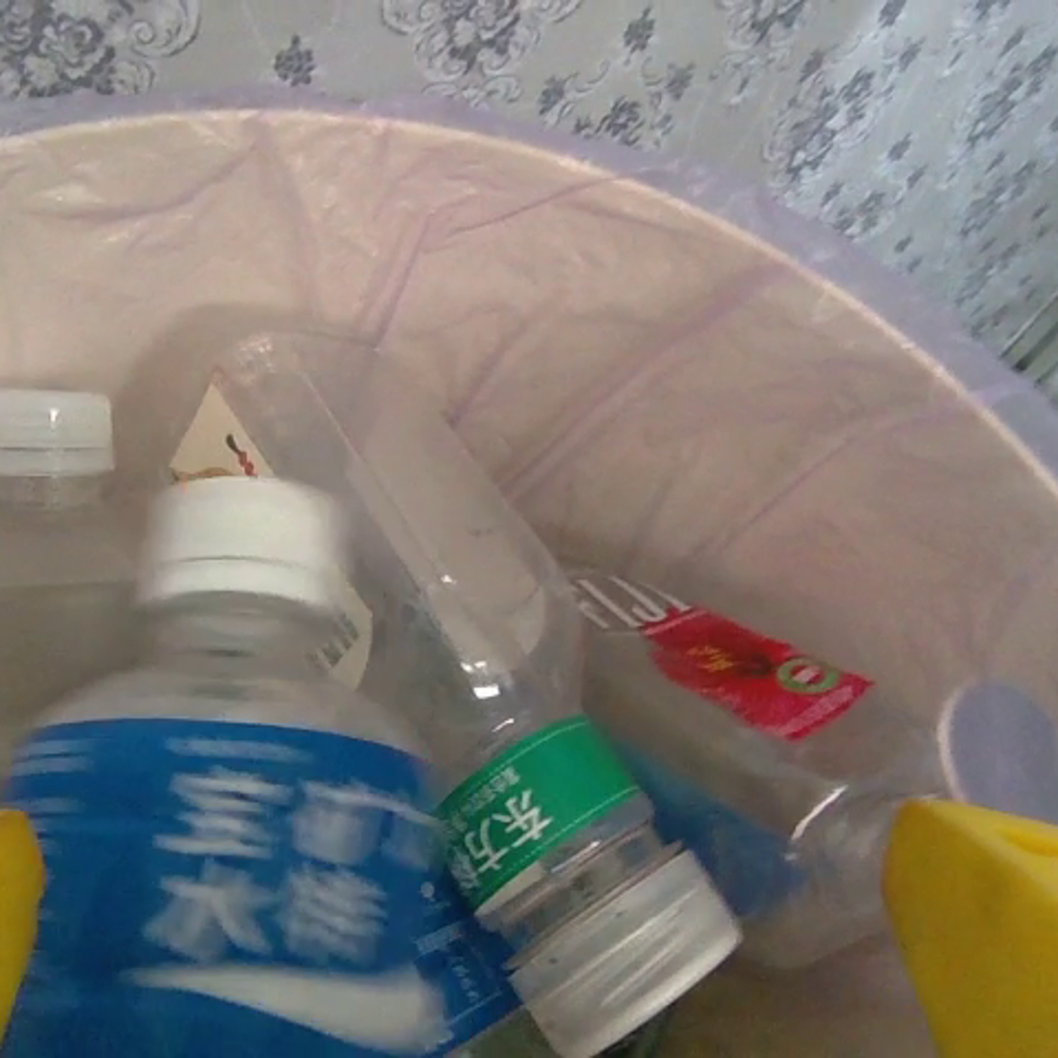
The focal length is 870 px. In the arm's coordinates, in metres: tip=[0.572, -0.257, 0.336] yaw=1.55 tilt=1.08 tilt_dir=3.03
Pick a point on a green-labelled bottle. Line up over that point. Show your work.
Green-labelled bottle: at (549, 821)
Where the gripper would land: (415, 928)
Gap right in the image: about 0.027 m
Gap up in the image: about 0.023 m
Image right, in the arm's axes = (cos(yaw), sin(yaw)) = (cos(1.55), sin(1.55)) = (0.021, 1.000)
Image up, in the arm's axes = (-sin(yaw), cos(yaw)) = (-1.000, 0.021)
Move = gap right * image right + gap up * image up = 0.027 * (0.021, 1.000) + 0.023 * (-1.000, 0.021) = (-0.022, 0.027) m
New position = tip + move = (0.572, -0.257) + (-0.022, 0.027) = (0.550, -0.230) m
Length of the move = sqrt((-0.022)^2 + 0.027^2) = 0.035 m
Lined up before moving (within 0.02 m)? 0.035 >= 0.02, so no
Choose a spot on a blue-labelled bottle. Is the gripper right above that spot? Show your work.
Blue-labelled bottle: at (225, 882)
Where the gripper would land: (415, 928)
Gap right in the image: about -0.026 m
Gap up in the image: about 0.002 m
Image right, in the arm's axes = (cos(yaw), sin(yaw)) = (cos(1.55), sin(1.55)) = (0.021, 1.000)
Image up, in the arm's axes = (-sin(yaw), cos(yaw)) = (-1.000, 0.021)
Move = gap right * image right + gap up * image up = -0.026 * (0.021, 1.000) + 0.002 * (-1.000, 0.021) = (-0.003, -0.026) m
New position = tip + move = (0.572, -0.257) + (-0.003, -0.026) = (0.569, -0.283) m
Length of the move = sqrt((-0.003)^2 + (-0.026)^2) = 0.026 m
Lined up (within 0.02 m)? 0.026 >= 0.02, so no
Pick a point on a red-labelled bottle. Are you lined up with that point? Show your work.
Red-labelled bottle: at (732, 664)
Where the gripper would land: (415, 928)
Gap right in the image: about 0.076 m
Gap up in the image: about 0.066 m
Image right, in the arm's axes = (cos(yaw), sin(yaw)) = (cos(1.55), sin(1.55)) = (0.021, 1.000)
Image up, in the arm's axes = (-sin(yaw), cos(yaw)) = (-1.000, 0.021)
Move = gap right * image right + gap up * image up = 0.076 * (0.021, 1.000) + 0.066 * (-1.000, 0.021) = (-0.064, 0.077) m
New position = tip + move = (0.572, -0.257) + (-0.064, 0.077) = (0.508, -0.180) m
Length of the move = sqrt((-0.064)^2 + 0.077^2) = 0.100 m
Lined up (within 0.02 m)? 0.100 >= 0.02, so no
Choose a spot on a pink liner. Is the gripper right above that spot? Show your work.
Pink liner: at (721, 287)
Where the gripper would land: (415, 928)
Gap right in the image: about 0.060 m
Gap up in the image: about 0.123 m
Image right, in the arm's axes = (cos(yaw), sin(yaw)) = (cos(1.55), sin(1.55)) = (0.021, 1.000)
Image up, in the arm's axes = (-sin(yaw), cos(yaw)) = (-1.000, 0.021)
Move = gap right * image right + gap up * image up = 0.060 * (0.021, 1.000) + 0.123 * (-1.000, 0.021) = (-0.122, 0.063) m
New position = tip + move = (0.572, -0.257) + (-0.122, 0.063) = (0.450, -0.194) m
Length of the move = sqrt((-0.122)^2 + 0.063^2) = 0.137 m
Lined up (within 0.02 m)? 0.137 >= 0.02, so no
